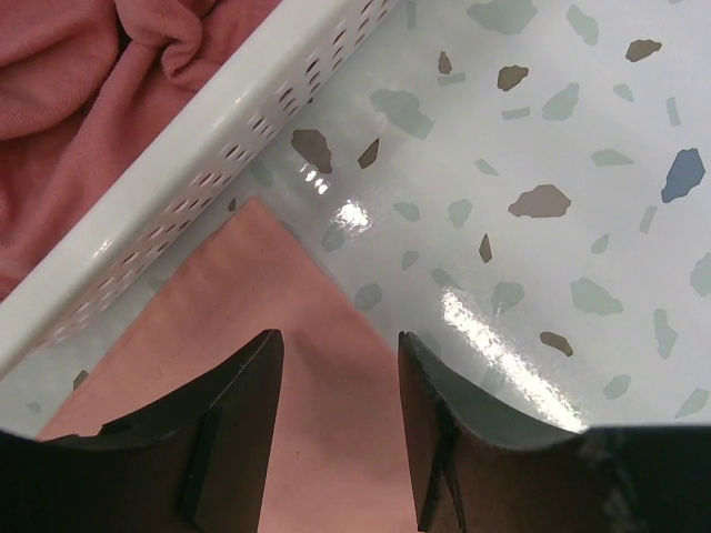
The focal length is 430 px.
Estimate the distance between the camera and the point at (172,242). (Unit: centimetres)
17.0
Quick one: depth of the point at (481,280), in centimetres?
16.6
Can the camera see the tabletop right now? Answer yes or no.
yes
